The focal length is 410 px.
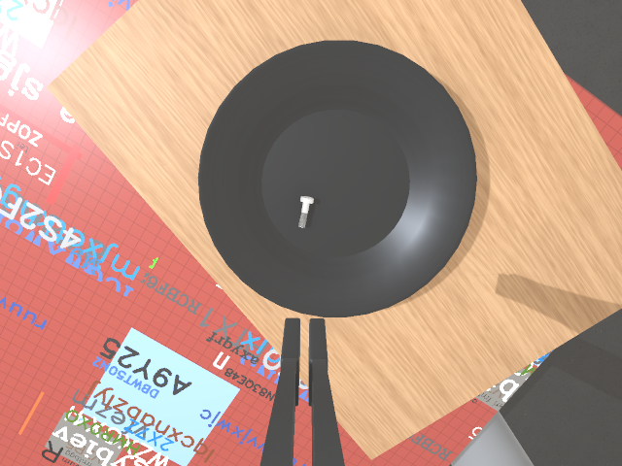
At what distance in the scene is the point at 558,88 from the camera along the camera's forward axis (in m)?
0.279

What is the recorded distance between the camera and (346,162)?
29.0 centimetres

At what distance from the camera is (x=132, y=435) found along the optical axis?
0.357 metres

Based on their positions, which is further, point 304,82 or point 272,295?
point 272,295

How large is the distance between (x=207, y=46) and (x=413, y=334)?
264 millimetres

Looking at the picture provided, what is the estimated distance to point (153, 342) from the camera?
334mm

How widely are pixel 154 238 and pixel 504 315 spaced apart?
0.281 meters

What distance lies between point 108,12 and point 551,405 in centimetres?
164.2

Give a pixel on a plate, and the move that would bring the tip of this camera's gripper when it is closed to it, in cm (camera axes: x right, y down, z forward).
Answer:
(355,171), offset (3.4, -7.8, 16.0)

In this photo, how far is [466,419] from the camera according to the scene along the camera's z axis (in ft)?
1.134

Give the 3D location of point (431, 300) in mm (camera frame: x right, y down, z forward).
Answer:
(95, 53, 319)

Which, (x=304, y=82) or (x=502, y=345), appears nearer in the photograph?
(x=304, y=82)

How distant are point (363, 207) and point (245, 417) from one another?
0.209m

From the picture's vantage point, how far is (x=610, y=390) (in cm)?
136.7

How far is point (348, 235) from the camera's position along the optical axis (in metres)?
0.303

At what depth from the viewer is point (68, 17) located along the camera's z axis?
275 millimetres

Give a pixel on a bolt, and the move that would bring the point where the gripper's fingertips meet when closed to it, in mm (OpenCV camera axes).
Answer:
(304, 210), offset (-2, -51, 161)

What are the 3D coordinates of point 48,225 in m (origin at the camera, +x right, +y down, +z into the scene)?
(-0.202, -0.006, 0.311)

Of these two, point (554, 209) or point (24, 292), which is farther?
point (24, 292)
